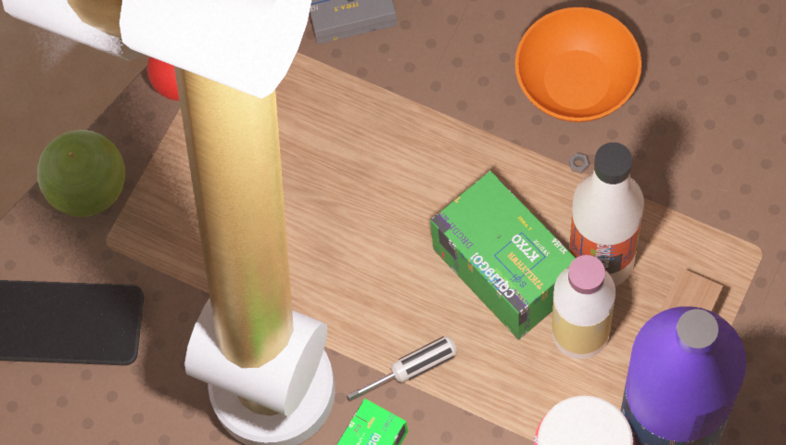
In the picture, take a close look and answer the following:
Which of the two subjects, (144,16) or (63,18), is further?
(63,18)

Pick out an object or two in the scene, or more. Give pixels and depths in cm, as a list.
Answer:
- nut [581, 158]: 178.2 cm

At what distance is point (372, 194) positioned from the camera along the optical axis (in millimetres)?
1787

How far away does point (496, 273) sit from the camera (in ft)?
5.477

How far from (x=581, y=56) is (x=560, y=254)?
0.241 meters

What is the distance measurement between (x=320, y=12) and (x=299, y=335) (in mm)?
392

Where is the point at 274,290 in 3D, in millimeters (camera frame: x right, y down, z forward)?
(-91, 52, 1468)

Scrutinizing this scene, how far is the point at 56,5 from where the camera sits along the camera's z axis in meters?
1.296

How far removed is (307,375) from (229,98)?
1.437 feet

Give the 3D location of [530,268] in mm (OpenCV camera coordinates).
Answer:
(120, 40, 1669)

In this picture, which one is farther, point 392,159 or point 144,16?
point 392,159

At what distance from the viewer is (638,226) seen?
64.21 inches

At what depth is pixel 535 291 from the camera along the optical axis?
5.449 feet

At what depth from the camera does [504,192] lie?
5.565ft

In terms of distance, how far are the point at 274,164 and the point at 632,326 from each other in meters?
0.513

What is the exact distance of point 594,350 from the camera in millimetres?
1702

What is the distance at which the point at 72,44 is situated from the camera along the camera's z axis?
216.5cm
